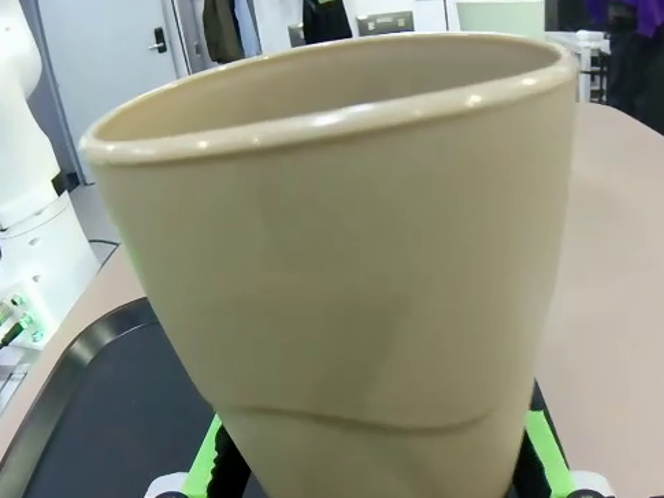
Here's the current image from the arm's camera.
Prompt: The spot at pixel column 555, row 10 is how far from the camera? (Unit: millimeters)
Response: 3533 millimeters

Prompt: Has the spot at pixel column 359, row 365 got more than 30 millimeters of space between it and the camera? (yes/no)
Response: Yes

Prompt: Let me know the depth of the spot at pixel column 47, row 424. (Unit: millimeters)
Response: 233 millimeters

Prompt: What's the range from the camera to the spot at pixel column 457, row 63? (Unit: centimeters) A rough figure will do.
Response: 10 centimeters

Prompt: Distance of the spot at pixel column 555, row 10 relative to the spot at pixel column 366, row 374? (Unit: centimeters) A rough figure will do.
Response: 441 centimeters

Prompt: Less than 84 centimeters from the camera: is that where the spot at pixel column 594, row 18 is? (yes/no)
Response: No

